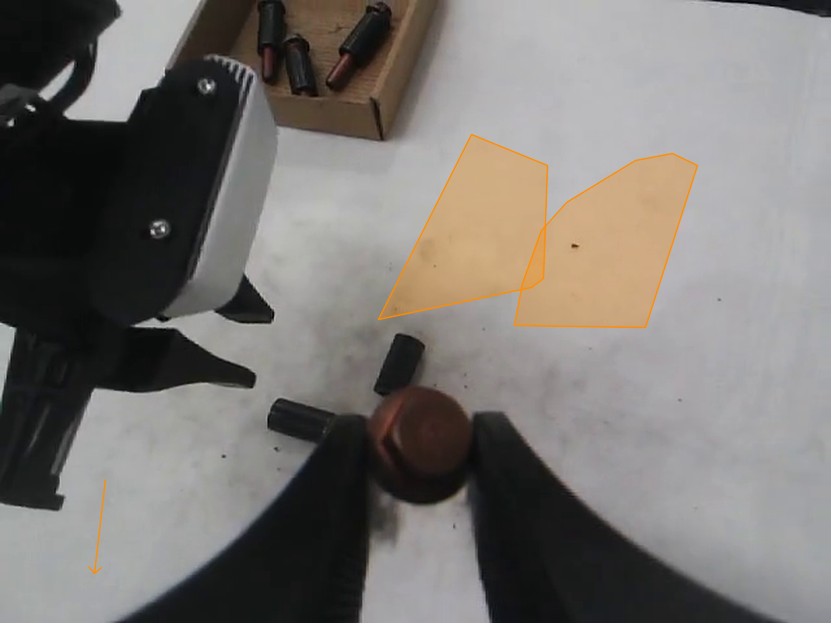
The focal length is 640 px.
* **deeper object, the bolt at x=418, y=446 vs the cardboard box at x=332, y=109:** the cardboard box
